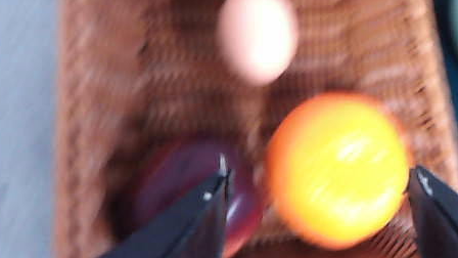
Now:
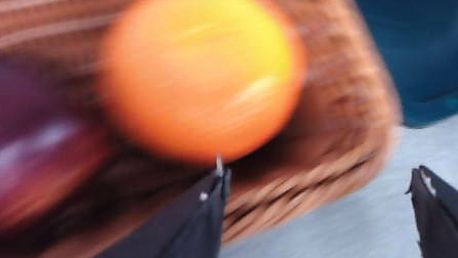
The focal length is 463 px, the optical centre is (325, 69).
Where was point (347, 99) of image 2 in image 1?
hidden
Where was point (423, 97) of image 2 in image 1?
out of view
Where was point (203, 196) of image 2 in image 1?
on the gripper
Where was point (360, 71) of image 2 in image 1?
hidden
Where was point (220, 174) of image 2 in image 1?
on the gripper
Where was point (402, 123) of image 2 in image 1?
hidden
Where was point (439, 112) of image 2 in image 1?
out of view
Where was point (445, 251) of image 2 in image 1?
on the gripper
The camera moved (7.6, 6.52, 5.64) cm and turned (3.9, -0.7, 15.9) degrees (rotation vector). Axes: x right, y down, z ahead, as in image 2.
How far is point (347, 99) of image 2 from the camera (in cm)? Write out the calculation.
Match in image 1: hidden, so can't triangulate
Estimated depth ~ 19.7 cm
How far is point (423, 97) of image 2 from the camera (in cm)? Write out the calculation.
Match in image 1: out of view, so can't triangulate
Estimated depth ~ 26.4 cm
